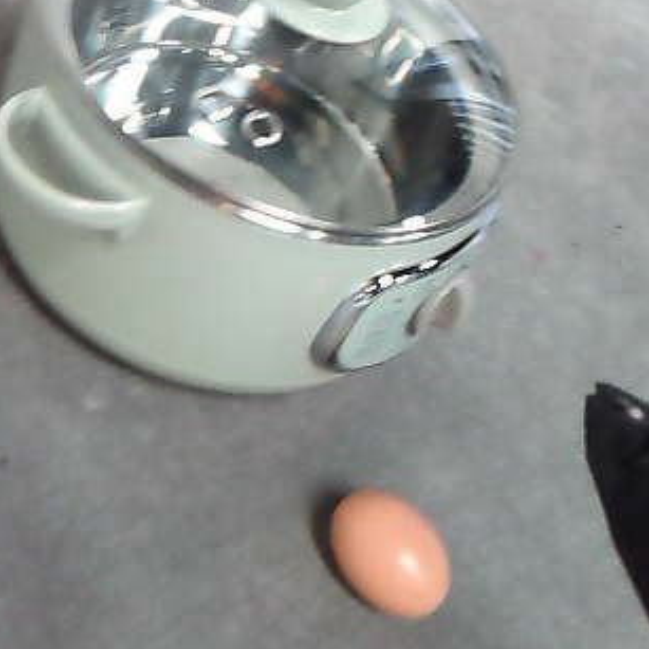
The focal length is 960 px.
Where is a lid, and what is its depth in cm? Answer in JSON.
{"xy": [275, 119], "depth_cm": 55.2}
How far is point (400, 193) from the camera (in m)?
0.52
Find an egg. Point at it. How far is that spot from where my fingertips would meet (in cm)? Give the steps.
Where the fingertips would meet: at (264, 421), depth ≈ 13.3 cm
Egg: at (387, 548), depth ≈ 41.3 cm
Forward = object depth - fingertip depth = 41.3 - 13.3 = 28.0 cm
Right of the fingertips ≈ 5.3 cm
Down from the fingertips ≈ 11.1 cm
Straight-line distance = sqrt(forward^2 + right^2 + down^2) = sqrt(28.0^2 + 5.3^2 + 11.1^2) = 30.6 cm
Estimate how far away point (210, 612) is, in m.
0.40
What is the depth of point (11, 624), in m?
0.37
